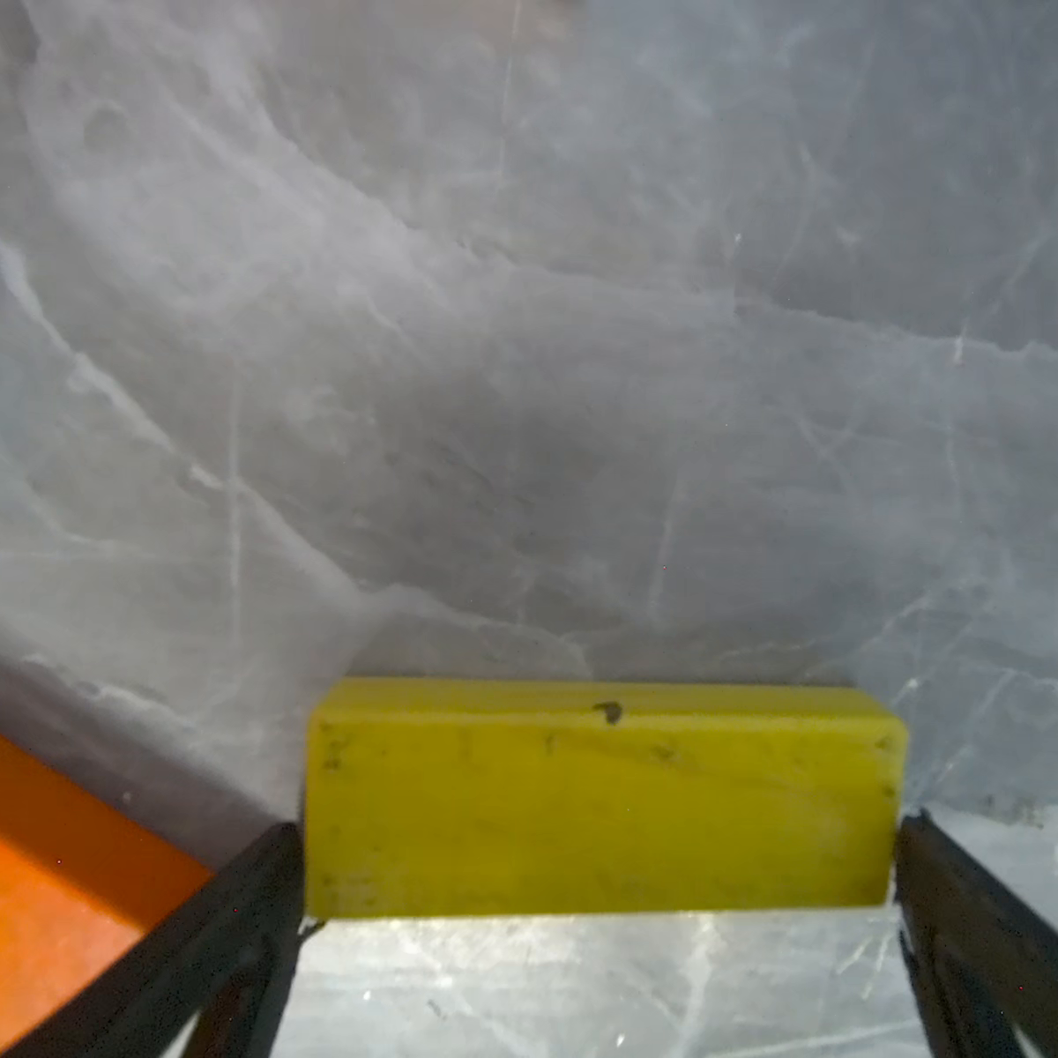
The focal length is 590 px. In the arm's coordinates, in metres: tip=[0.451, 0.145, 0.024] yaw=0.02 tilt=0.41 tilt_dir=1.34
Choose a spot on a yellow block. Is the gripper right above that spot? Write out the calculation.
Yellow block: at (494, 799)
Where the gripper would land: (607, 856)
Error right in the image ≈ -0.017 m
Error up in the image ≈ 0.013 m
Image right, in the arm's axes = (cos(yaw), sin(yaw)) = (cos(0.02), sin(0.02)) = (1.000, 0.020)
Image up, in the arm's axes = (-sin(yaw), cos(yaw)) = (-0.020, 1.000)
Move = error right · image right + error up · image up = -0.017 · (1.000, 0.020) + 0.013 · (-0.020, 1.000) = (-0.017, 0.013) m
Goal = tip + move = (0.451, 0.145) + (-0.017, 0.013) = (0.434, 0.158) m
Length of the move = √((-0.017)² + 0.013²) = 0.021 m
Lined up (within 0.02 m)? 0.021 ≥ 0.02, so no
